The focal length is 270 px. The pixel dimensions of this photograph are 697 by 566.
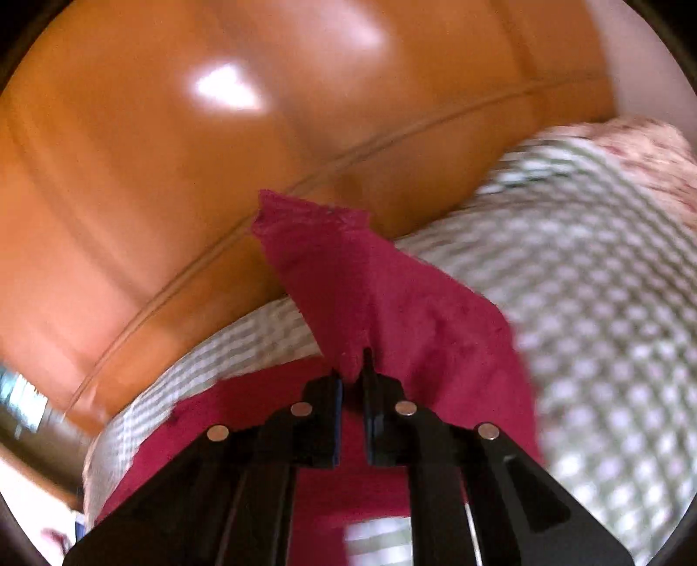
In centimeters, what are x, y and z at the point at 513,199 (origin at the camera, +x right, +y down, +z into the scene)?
(23.0, -12.8, 28.7)

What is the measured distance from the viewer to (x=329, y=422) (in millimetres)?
77

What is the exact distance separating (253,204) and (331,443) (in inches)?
13.47

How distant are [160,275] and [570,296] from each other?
1.878 ft

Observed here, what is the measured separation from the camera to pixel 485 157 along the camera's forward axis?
34.4cm

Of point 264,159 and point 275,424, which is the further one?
point 264,159

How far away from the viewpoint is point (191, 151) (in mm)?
263

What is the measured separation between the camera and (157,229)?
0.319 m

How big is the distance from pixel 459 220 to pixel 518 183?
0.111m

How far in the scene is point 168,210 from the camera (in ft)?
1.006

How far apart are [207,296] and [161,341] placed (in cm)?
18.1

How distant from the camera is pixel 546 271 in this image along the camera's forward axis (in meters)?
0.222

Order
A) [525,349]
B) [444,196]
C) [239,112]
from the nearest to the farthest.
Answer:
[525,349] < [239,112] < [444,196]

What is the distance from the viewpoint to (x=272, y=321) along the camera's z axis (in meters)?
0.386

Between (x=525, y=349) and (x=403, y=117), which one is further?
(x=403, y=117)

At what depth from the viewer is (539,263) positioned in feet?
0.756

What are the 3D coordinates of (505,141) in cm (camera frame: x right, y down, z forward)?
(26.8, -25.3, 32.2)
